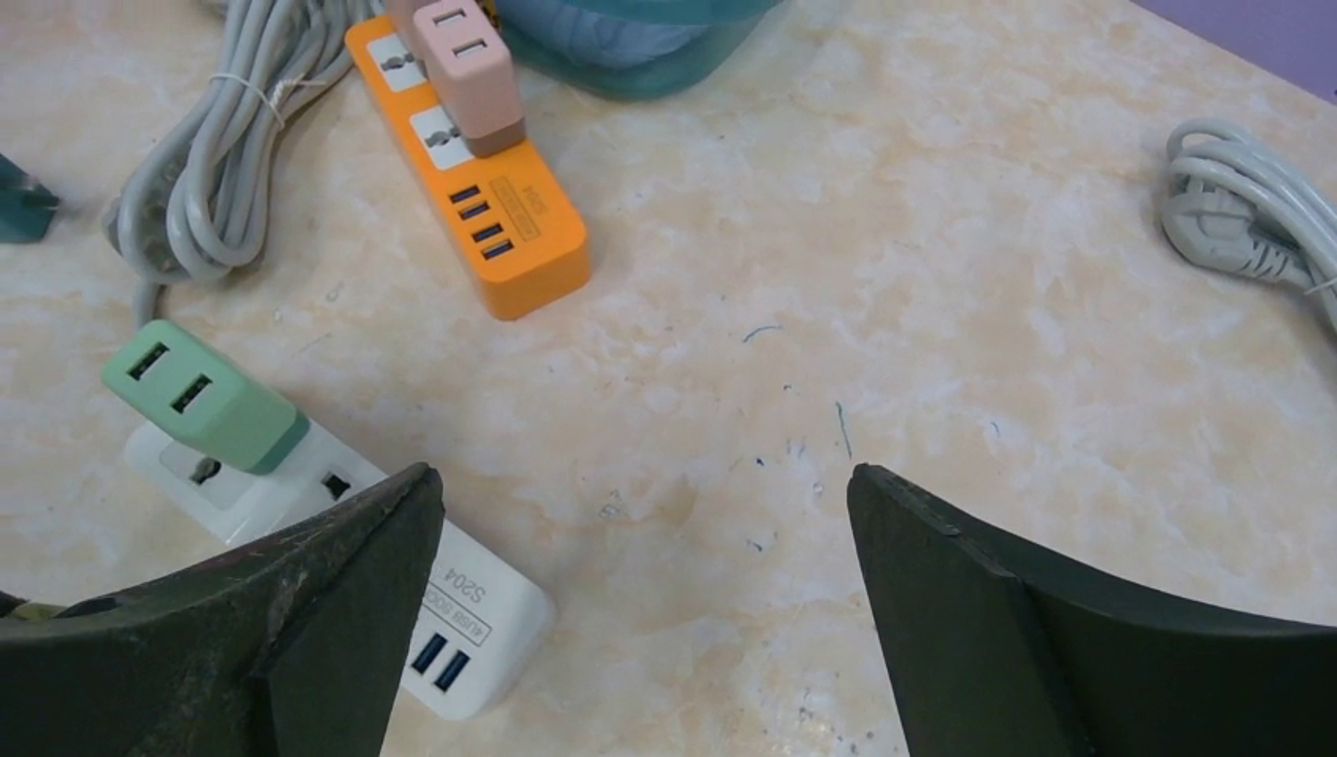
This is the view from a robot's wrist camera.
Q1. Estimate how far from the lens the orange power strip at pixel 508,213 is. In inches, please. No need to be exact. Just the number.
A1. 11

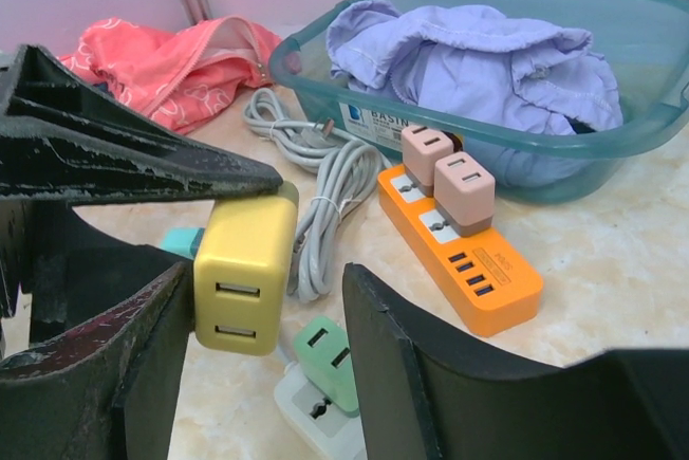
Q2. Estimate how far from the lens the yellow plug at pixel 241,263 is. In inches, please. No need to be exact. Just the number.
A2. 5

